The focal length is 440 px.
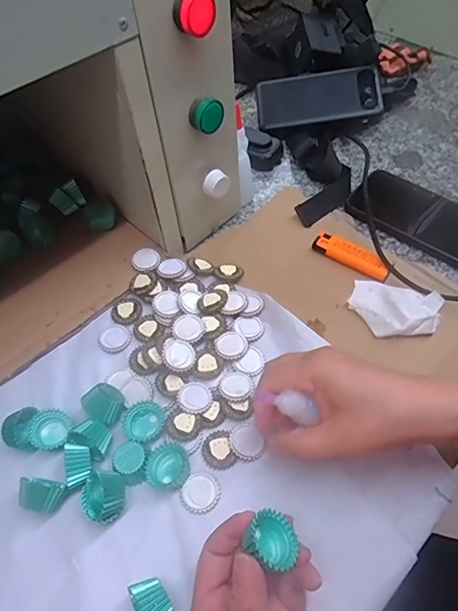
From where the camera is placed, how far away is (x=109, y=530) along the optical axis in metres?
0.315

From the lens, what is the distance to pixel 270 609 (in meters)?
0.266

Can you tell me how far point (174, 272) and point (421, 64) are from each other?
0.529 m

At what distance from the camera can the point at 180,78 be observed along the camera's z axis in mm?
339

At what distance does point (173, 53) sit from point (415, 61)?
1.619 feet

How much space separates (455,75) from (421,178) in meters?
0.255

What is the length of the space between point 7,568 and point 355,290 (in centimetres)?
35.7

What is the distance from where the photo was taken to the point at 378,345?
1.277 feet

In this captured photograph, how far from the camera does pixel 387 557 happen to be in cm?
30.1

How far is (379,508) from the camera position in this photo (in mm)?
313

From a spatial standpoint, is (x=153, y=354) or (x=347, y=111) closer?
(x=153, y=354)

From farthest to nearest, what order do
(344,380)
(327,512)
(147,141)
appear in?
(147,141) → (327,512) → (344,380)

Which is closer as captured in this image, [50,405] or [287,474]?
[287,474]

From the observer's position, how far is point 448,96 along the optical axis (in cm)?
63.0

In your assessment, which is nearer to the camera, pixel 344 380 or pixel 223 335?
pixel 344 380

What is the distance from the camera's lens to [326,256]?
45.2 cm

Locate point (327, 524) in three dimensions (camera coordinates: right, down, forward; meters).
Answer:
(0.070, 0.155, 0.312)

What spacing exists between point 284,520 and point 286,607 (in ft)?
0.170

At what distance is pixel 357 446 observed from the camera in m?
0.274

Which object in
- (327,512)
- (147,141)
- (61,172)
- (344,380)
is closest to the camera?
(344,380)

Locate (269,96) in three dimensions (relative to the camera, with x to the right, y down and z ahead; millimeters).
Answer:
(54, -274, 582)

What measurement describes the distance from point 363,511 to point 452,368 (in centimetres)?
15.0

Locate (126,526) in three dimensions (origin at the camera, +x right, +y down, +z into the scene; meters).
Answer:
(-0.073, 0.159, 0.317)
